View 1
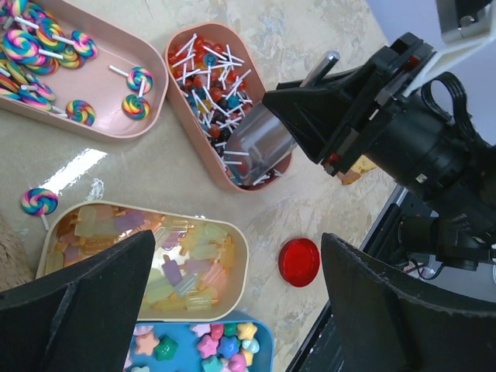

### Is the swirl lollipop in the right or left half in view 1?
left

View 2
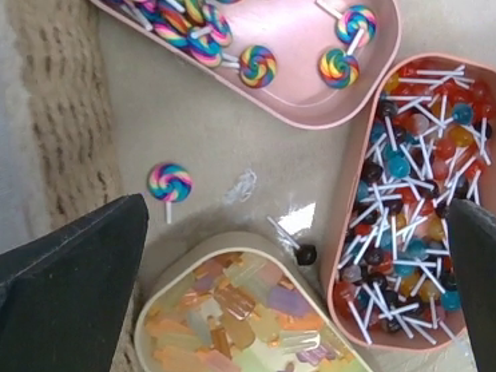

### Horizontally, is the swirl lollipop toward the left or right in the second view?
left

